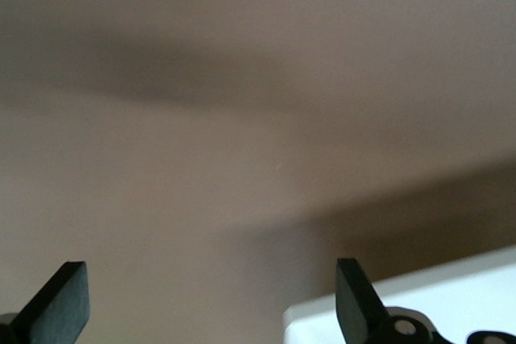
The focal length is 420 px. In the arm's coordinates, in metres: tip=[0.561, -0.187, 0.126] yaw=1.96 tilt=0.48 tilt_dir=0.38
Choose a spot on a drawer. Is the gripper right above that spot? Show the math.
Drawer: pixel (455, 306)
Where the gripper would land: (225, 99)
Gap right in the picture ≈ 0.148 m
Gap up in the picture ≈ -0.114 m
Picture right, in the arm's axes = (cos(yaw), sin(yaw)) = (cos(1.96), sin(1.96)) = (-0.379, 0.925)
Picture up, in the arm's axes = (-sin(yaw), cos(yaw)) = (-0.925, -0.379)
Move = gap right · picture right + gap up · picture up = 0.148 · (-0.379, 0.925) + (-0.114) · (-0.925, -0.379) = (0.049, 0.180) m
Goal = tip + move = (0.561, -0.187) + (0.049, 0.180) = (0.610, -0.007) m
Length of the move = √(0.049² + 0.180²) = 0.187 m
Lined up (within 0.02 m)? 0.187 ≥ 0.02, so no
